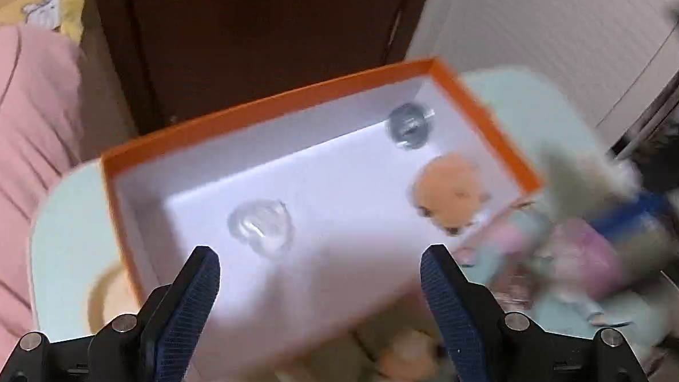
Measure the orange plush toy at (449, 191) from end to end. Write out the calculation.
True size ~ 4.8 cm
Edge pixels: (428, 218), (473, 163)
Size in the image = sqrt((473 - 428)**2 + (218 - 163)**2) = 71 px
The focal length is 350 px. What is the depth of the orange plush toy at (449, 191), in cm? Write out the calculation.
Distance = focal length * true size / size in the image = 350 * 4.8 / 71 = 23.7 cm
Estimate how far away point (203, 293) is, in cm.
9.2
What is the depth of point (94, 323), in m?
0.172
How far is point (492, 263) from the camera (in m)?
0.235
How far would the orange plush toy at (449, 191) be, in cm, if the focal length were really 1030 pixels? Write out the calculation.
Distance = focal length * true size / size in the image = 1030 * 4.8 / 71 = 69.6 cm
